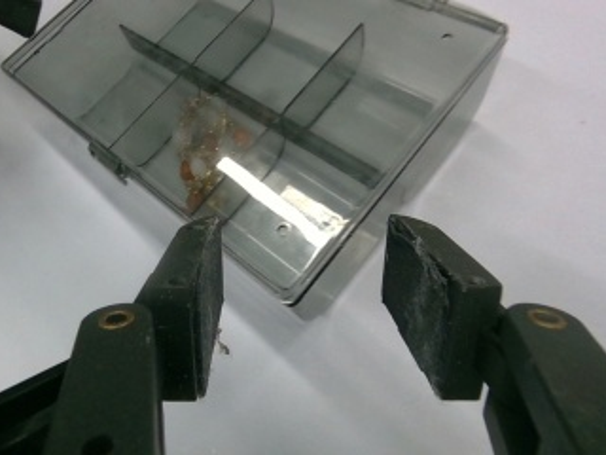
**Question:** Not the pixel distance, the real one: how far is the spot at 438,363 from the spot at 214,44? A rough figure will do.
**Answer:** Straight line: 18 cm.

**Question:** Not the pixel distance, the real one: how far is the spot at 525,48 from the spot at 516,383? A rough figure will do.
**Answer:** Straight line: 19 cm.

**Question:** Not the pixel distance, the real one: how far is the spot at 163,156 from the spot at 0,222? A rough figure will do.
**Answer:** Straight line: 10 cm.

**Question:** closest to cam between the spot at 0,222 and the spot at 438,363?
**Answer:** It's the spot at 438,363.

